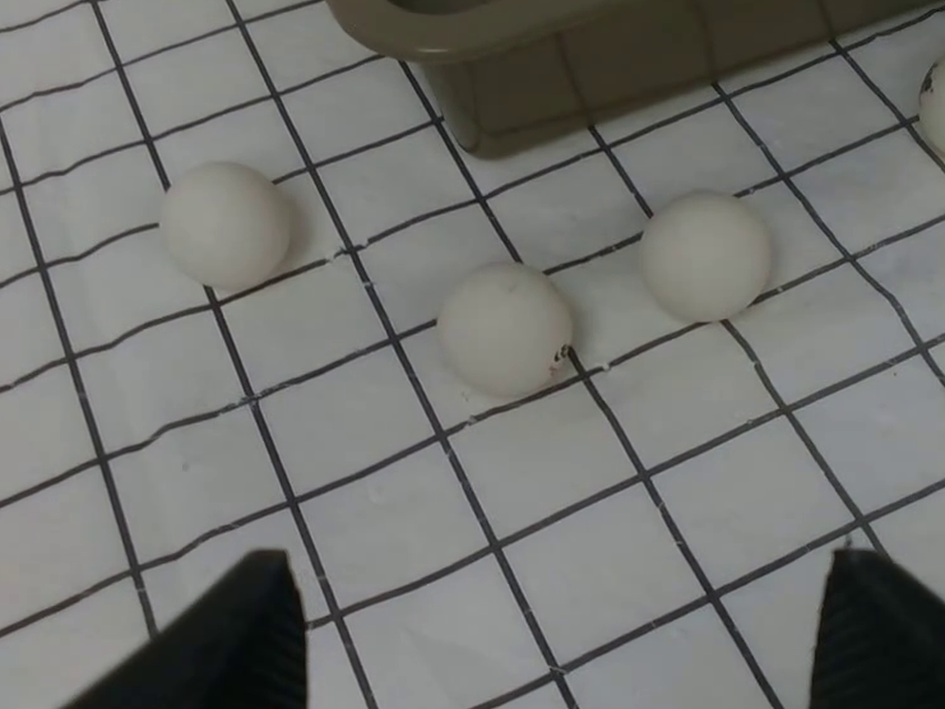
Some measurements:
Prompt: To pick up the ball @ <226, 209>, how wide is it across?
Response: About 0.041 m.

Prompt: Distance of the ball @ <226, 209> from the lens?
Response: The camera is 0.360 m from the ball @ <226, 209>.

